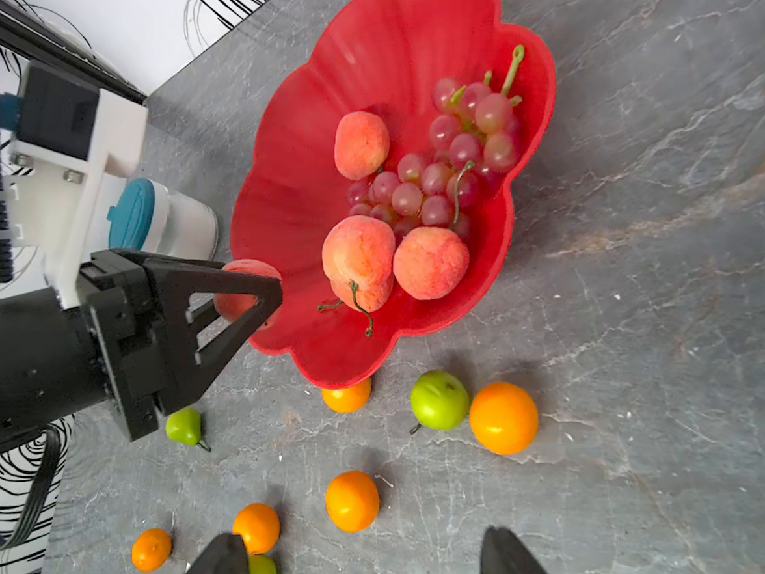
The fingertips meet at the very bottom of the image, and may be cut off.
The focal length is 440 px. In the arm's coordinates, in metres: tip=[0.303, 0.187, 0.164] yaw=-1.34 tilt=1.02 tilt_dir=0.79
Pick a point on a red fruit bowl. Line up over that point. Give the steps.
Red fruit bowl: pixel (399, 40)
Where the gripper would land: (572, 503)
Offset right in the image: about -0.058 m
Offset up in the image: about 0.278 m
Image right, in the arm's axes = (cos(yaw), sin(yaw)) = (cos(-1.34), sin(-1.34)) = (0.229, -0.973)
Image up, in the arm's axes = (-sin(yaw), cos(yaw)) = (0.973, 0.229)
Move = offset right * image right + offset up * image up = -0.058 * (0.229, -0.973) + 0.278 * (0.973, 0.229) = (0.257, 0.120) m
Target = tip + move = (0.303, 0.187) + (0.257, 0.120) = (0.560, 0.307) m
Distance to move = sqrt(0.257^2 + 0.120^2) = 0.284 m
Lined up already (within 0.02 m)? 0.284 >= 0.02, so no
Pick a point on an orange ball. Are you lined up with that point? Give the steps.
Orange ball: pixel (351, 498)
Where the gripper would land: (572, 503)
Offset right in the image: about -0.114 m
Offset up in the image: about 0.000 m
Image right, in the arm's axes = (cos(yaw), sin(yaw)) = (cos(-1.34), sin(-1.34)) = (0.229, -0.973)
Image up, in the arm's axes = (-sin(yaw), cos(yaw)) = (0.973, 0.229)
Move = offset right * image right + offset up * image up = -0.114 * (0.229, -0.973) + 0.000 * (0.973, 0.229) = (-0.026, 0.111) m
Target = tip + move = (0.303, 0.187) + (-0.026, 0.111) = (0.277, 0.298) m
Distance to move = sqrt((-0.026)^2 + 0.111^2) = 0.114 m
Lined up (within 0.02 m)? 0.114 >= 0.02, so no
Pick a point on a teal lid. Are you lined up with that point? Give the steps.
Teal lid: pixel (130, 216)
Where the gripper would land: (572, 503)
Offset right in the image: about -0.347 m
Offset up in the image: about 0.234 m
Image right, in the arm's axes = (cos(yaw), sin(yaw)) = (cos(-1.34), sin(-1.34)) = (0.229, -0.973)
Image up, in the arm's axes = (-sin(yaw), cos(yaw)) = (0.973, 0.229)
Move = offset right * image right + offset up * image up = -0.347 * (0.229, -0.973) + 0.234 * (0.973, 0.229) = (0.148, 0.391) m
Target = tip + move = (0.303, 0.187) + (0.148, 0.391) = (0.451, 0.578) m
Distance to move = sqrt(0.148^2 + 0.391^2) = 0.418 m
Lined up (within 0.02 m)? 0.418 >= 0.02, so no
